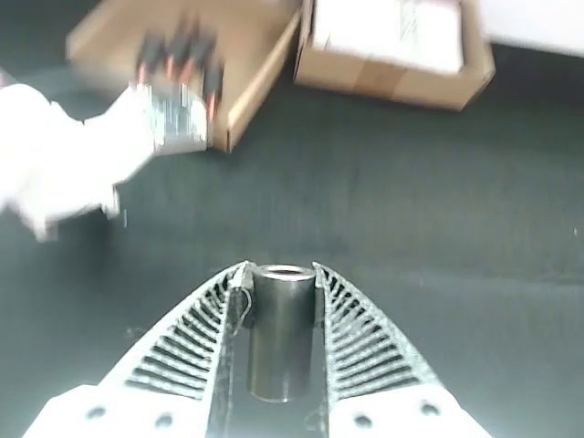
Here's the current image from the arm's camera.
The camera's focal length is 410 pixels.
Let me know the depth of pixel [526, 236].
15.8 inches
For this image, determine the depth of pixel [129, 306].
12.7 inches
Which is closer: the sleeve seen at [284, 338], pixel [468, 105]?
The sleeve seen at [284, 338]
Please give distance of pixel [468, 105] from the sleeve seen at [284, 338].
16.8 inches
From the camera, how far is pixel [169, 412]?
3.0 inches
